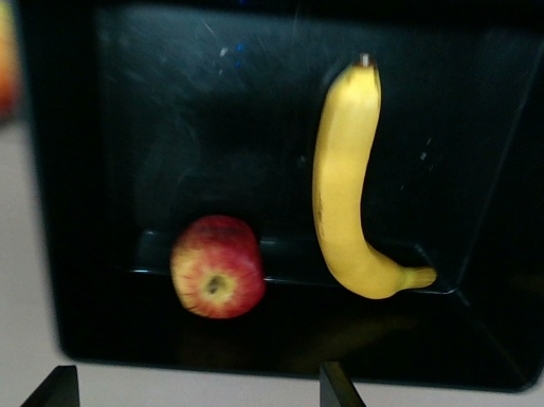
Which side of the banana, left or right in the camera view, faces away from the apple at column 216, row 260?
right

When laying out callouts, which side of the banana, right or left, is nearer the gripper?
left

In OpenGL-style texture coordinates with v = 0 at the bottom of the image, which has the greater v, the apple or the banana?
the banana

